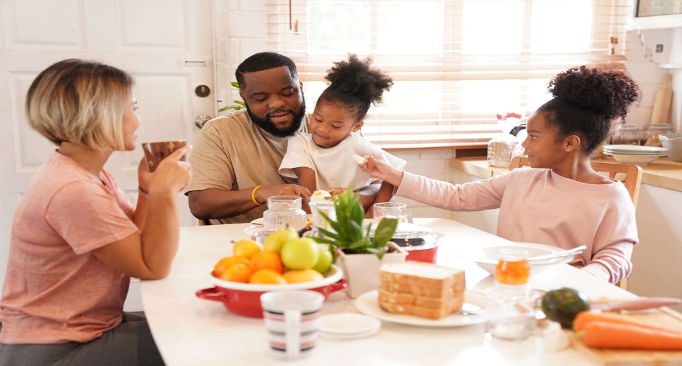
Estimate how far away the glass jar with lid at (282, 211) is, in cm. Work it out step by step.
Edges: (263, 213), (306, 213)
Real span ≈ 12.2 cm
Span in the image = 306 - 263 = 43 px
Focal length ≈ 650 px
Depth = focal length × real span / span in the image = 650 × 12.2 / 43 = 184.4 cm
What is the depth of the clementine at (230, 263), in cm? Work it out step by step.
Edges: (212, 273), (248, 259)
Real span ≈ 7.9 cm
Span in the image = √((248 - 212)² + (273 - 259)²) = 39 px
Depth = focal length × real span / span in the image = 650 × 7.9 / 39 = 131.7 cm
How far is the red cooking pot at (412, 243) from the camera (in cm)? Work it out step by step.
Edges: (390, 240), (440, 240)
Real span ≈ 11.6 cm
Span in the image = 440 - 390 = 50 px
Depth = focal length × real span / span in the image = 650 × 11.6 / 50 = 150.8 cm
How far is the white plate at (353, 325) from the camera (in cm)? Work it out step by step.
Edges: (318, 325), (381, 325)
Real span ≈ 11.9 cm
Span in the image = 381 - 318 = 63 px
Depth = focal length × real span / span in the image = 650 × 11.9 / 63 = 122.8 cm
